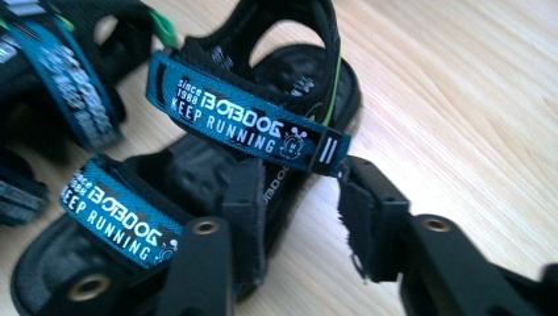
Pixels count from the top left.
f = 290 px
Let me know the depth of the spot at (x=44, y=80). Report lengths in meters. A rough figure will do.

Measured from the camera, the spot at (x=44, y=80) is 0.11 meters away.

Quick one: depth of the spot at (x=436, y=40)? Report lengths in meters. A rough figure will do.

From the viewpoint of this photo, the spot at (x=436, y=40) is 0.23 meters away.

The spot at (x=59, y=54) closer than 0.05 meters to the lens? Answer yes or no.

No

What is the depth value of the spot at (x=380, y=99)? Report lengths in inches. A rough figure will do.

The range from the camera to the spot at (x=380, y=99) is 8 inches.

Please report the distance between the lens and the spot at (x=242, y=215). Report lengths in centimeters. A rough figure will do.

In this image, the depth of the spot at (x=242, y=215) is roughly 7 centimeters.

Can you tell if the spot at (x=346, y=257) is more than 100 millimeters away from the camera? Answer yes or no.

Yes

